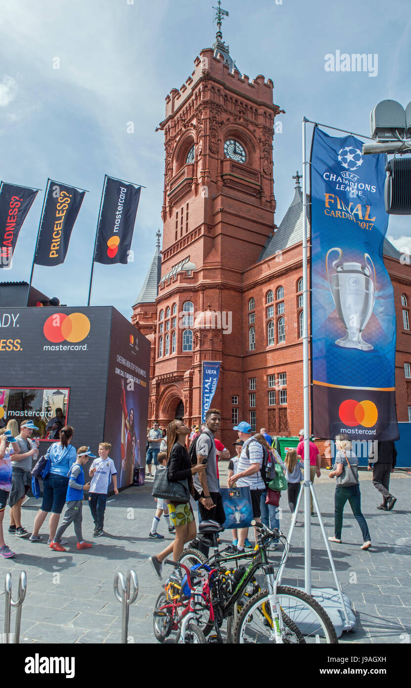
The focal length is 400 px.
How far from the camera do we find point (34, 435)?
10.5m

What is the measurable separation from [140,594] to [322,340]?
3.49 m

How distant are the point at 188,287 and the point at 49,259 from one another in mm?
16021

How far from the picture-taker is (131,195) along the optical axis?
14.5 metres

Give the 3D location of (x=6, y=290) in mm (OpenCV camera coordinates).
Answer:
(-6833, -1840, 13859)

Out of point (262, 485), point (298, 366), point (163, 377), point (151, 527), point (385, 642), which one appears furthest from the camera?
point (163, 377)

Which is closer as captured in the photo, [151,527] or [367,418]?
[367,418]

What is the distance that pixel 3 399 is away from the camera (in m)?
11.5

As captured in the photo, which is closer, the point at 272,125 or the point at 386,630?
the point at 386,630

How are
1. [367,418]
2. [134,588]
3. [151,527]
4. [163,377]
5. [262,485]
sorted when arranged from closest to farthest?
[134,588]
[367,418]
[262,485]
[151,527]
[163,377]

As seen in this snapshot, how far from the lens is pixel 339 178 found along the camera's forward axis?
465 cm

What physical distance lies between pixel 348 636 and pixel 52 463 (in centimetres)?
491

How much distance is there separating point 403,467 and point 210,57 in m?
32.7

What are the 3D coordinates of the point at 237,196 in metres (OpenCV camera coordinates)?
(2.52, -11.56, 31.66)

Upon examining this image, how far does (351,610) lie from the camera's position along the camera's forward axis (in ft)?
13.2

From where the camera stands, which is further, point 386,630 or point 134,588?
point 386,630

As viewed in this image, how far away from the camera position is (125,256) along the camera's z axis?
1402 centimetres

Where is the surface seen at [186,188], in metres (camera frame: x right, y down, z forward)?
(-1.58, -12.67, 33.03)

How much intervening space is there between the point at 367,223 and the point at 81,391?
28.8 feet

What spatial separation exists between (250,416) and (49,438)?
18.2 metres

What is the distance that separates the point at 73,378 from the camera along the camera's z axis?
36.9ft

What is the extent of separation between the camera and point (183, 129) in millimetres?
34531
